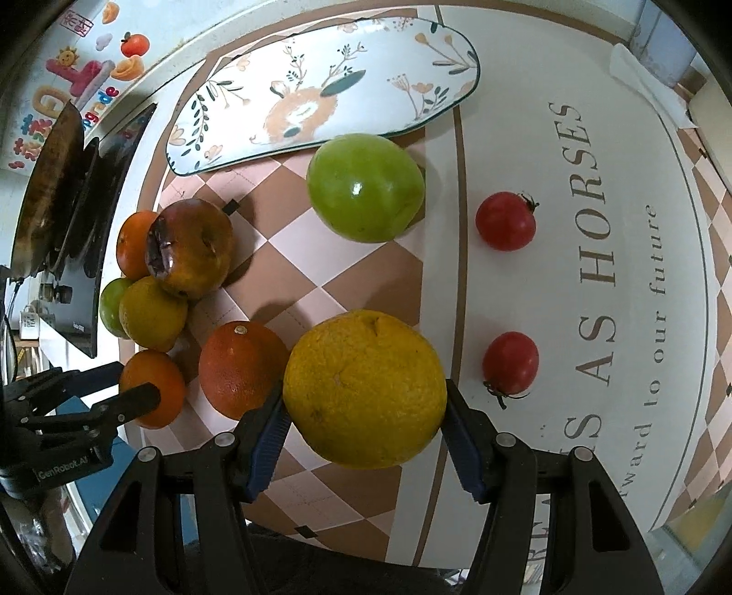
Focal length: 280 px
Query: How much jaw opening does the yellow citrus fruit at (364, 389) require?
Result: about 54 millimeters
